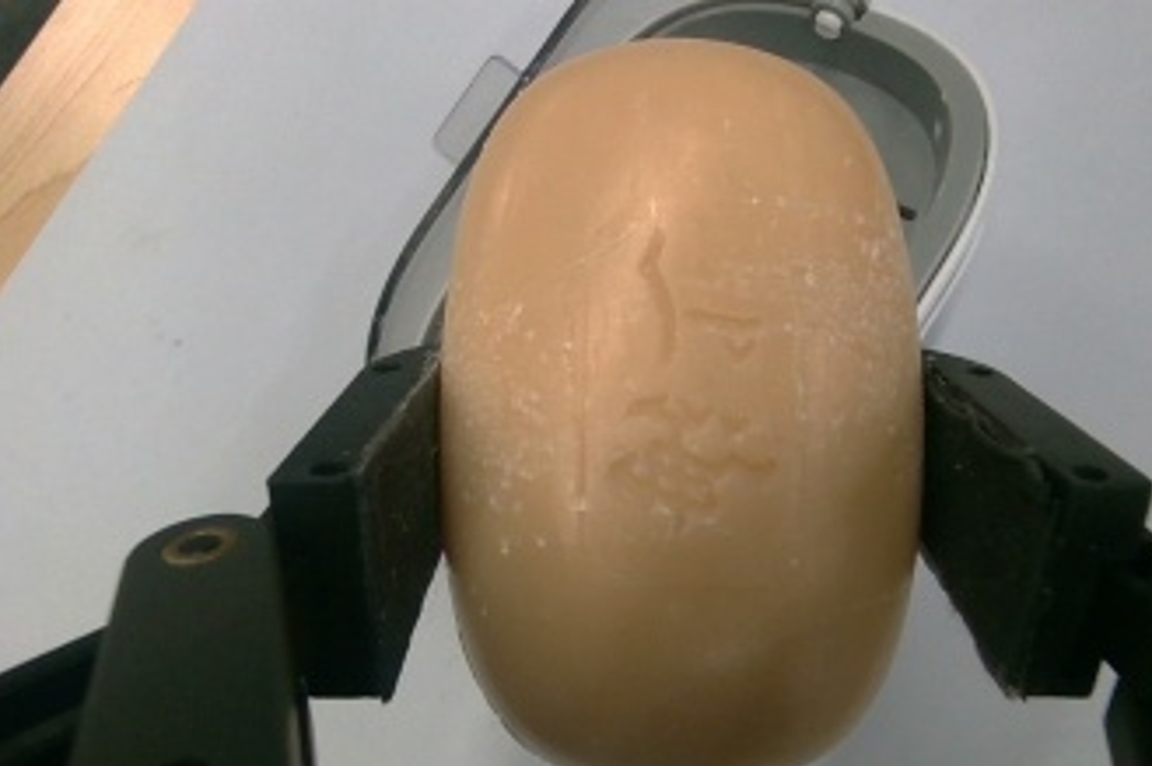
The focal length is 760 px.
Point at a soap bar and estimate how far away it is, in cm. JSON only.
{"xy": [681, 341], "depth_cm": 8.1}
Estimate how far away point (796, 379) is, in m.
0.083
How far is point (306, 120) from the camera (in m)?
0.212
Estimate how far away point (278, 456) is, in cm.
19.7
